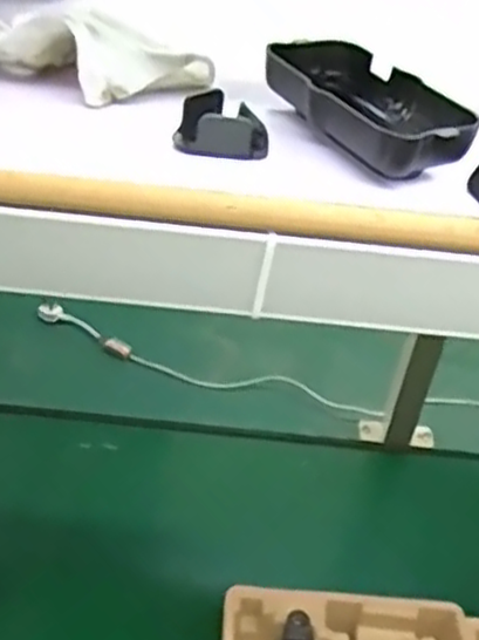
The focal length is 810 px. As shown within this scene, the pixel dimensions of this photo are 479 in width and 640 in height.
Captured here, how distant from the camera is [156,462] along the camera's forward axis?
42.23 inches

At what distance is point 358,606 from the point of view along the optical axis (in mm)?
761

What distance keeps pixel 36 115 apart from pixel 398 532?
90.1cm

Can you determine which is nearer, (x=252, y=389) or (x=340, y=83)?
(x=340, y=83)

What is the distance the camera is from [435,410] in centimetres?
112.1

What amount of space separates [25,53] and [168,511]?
2.714ft

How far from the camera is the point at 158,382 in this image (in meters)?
1.183

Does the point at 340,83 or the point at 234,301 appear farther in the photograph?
the point at 340,83

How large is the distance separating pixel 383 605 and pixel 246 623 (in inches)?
5.22

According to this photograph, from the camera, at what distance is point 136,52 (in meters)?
0.364

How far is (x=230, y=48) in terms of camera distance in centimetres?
55.9

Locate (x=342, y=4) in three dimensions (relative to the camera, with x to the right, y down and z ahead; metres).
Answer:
(0.072, -0.222, 0.581)

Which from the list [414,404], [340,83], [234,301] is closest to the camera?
[234,301]

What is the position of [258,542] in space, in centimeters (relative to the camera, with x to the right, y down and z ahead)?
(2.7, 32.2, 115.7)

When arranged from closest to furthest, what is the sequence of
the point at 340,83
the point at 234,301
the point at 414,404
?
the point at 234,301, the point at 340,83, the point at 414,404

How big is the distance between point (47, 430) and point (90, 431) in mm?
57

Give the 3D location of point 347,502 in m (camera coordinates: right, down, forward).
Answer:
(0.154, 0.261, 1.150)

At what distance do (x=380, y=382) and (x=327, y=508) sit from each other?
0.738 ft

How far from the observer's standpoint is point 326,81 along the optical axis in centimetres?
40.5

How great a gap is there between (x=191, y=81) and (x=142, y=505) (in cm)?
79.7

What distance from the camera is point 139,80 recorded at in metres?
0.373

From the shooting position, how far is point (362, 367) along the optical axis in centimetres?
125.8
